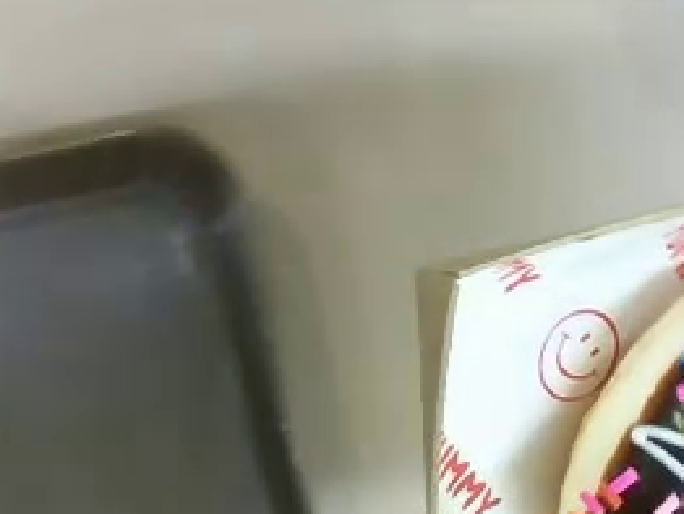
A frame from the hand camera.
The range from the camera to pixel (152, 486) is 13.8 in.
The image puts pixel (330, 220) at a depth of 13.5 in.
In the real scene, pixel (37, 150) and pixel (254, 37) are separated by 3.3 in, point to point.
Measured in 3D, the distance from pixel (121, 204) to pixel (330, 220) is 3.0 in.
The range from the camera to pixel (121, 204) is 13.1 in.
